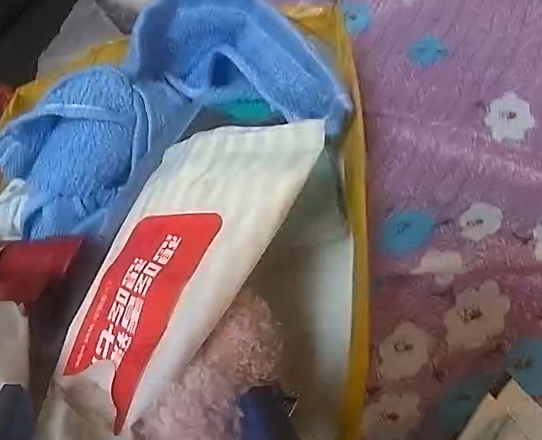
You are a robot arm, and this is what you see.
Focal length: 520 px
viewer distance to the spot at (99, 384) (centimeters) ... 12
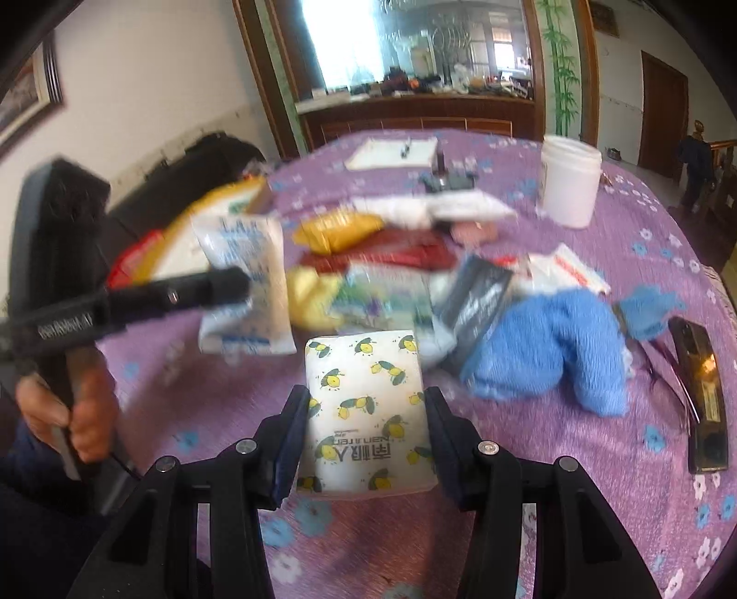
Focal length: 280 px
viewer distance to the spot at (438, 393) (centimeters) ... 11
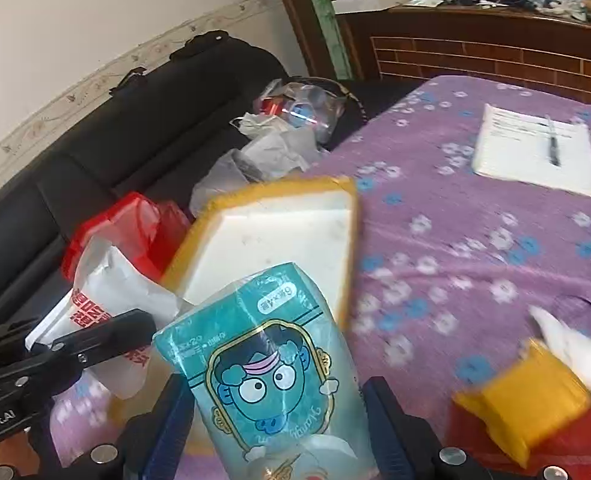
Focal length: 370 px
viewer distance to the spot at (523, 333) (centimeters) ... 26
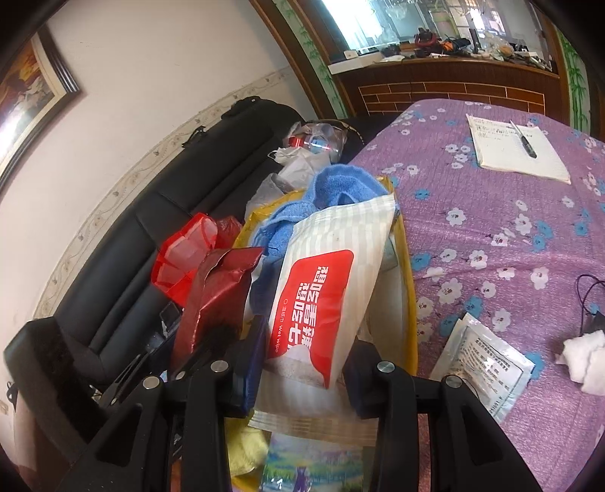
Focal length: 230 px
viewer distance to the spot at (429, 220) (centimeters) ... 22
